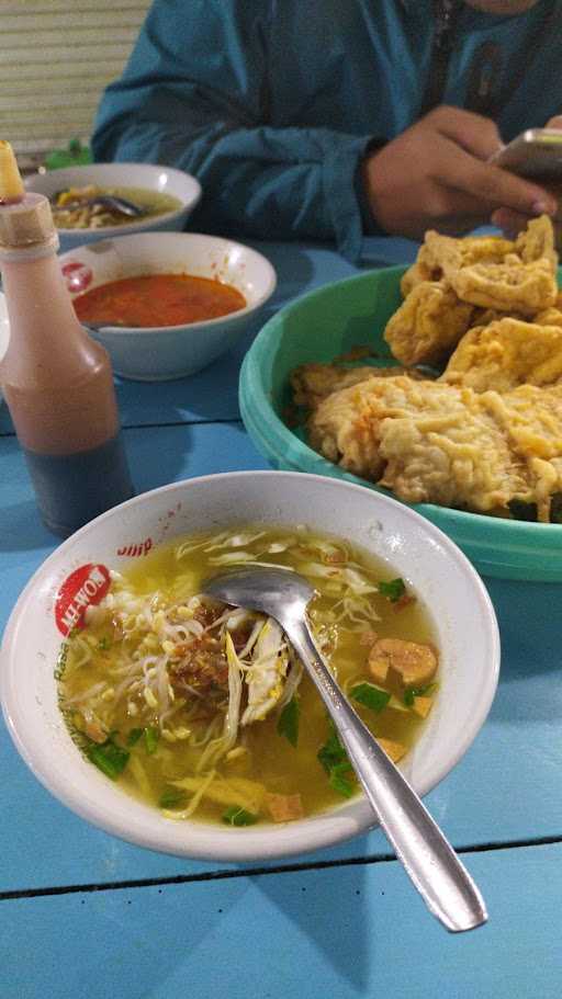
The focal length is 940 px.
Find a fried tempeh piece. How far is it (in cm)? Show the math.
Location: (426, 443)
Opposite edges: (318, 410), (553, 485)
Apparent size = √((553 − 318)² + (485 − 410)²) = 247 px
Actual size ≈ 11.9 cm
Depth = focal length × actual size / apparent size = 940 × 11.9 / 247 = 45.3 cm
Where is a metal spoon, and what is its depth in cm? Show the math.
Location: (364, 750)
Opposite edges: (249, 569), (470, 928)
Apparent size = √((470 − 249)² + (928 − 569)²) = 422 px
Actual size ≈ 13.8 cm
Depth = focal length × actual size / apparent size = 940 × 13.8 / 422 = 30.7 cm
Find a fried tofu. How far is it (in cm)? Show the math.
Location: (427, 324)
Opposite edges: (396, 359), (456, 295)
Apparent size = √((456 − 396)² + (359 − 295)²) = 88 px
Actual size ≈ 5.2 cm
Depth = focal length × actual size / apparent size = 940 × 5.2 / 88 = 55.5 cm
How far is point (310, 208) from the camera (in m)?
0.791
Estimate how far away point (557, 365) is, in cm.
52.2
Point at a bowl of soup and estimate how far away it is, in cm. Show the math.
Location: (168, 298)
Opposite edges: (74, 301), (271, 294)
Apparent size = √((271 − 74)² + (301 − 294)²) = 197 px
Actual size ≈ 13.7 cm
Depth = focal length × actual size / apparent size = 940 × 13.7 / 197 = 65.4 cm
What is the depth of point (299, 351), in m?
0.594
